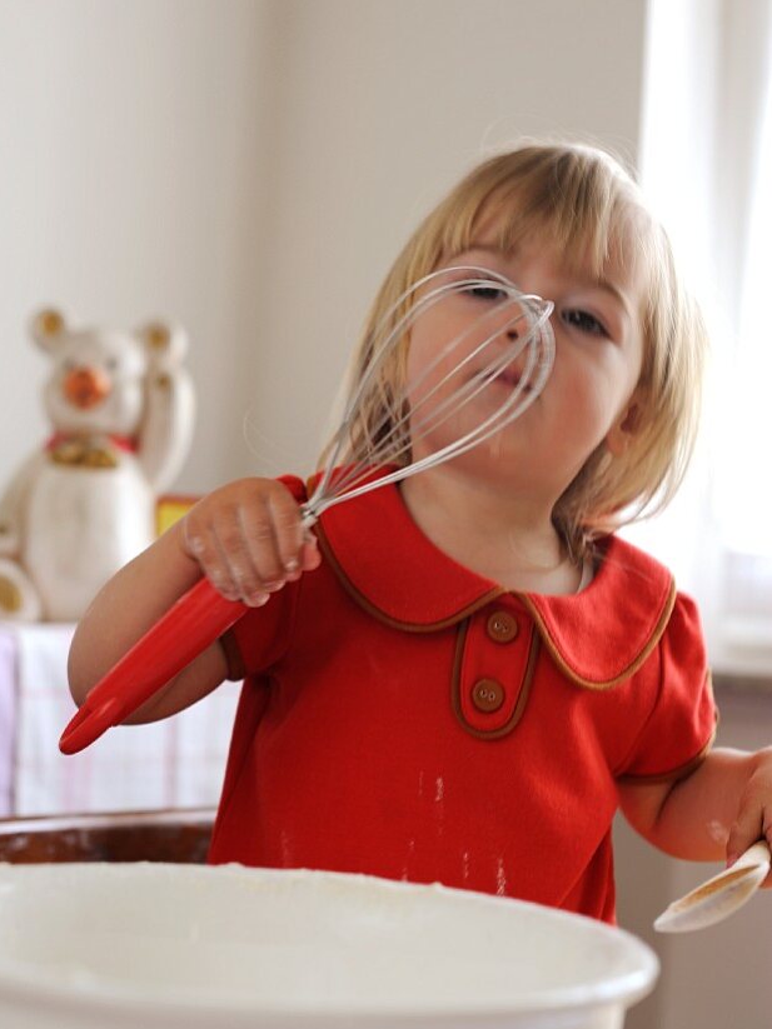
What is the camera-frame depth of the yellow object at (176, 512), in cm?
163.8
